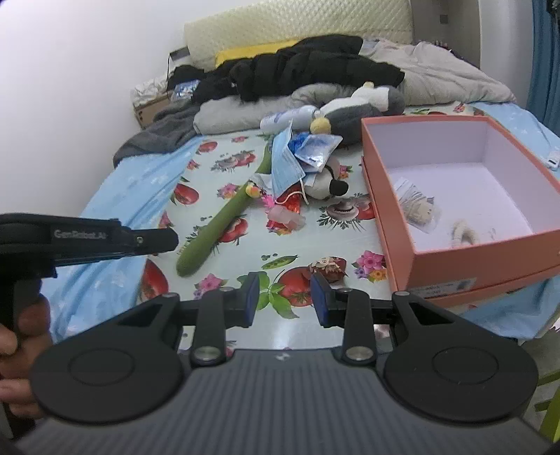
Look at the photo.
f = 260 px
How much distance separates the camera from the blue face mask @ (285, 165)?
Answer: about 486 mm
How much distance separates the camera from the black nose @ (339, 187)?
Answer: about 461 mm
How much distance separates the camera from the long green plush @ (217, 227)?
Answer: about 469 mm
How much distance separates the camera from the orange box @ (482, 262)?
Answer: about 219 mm
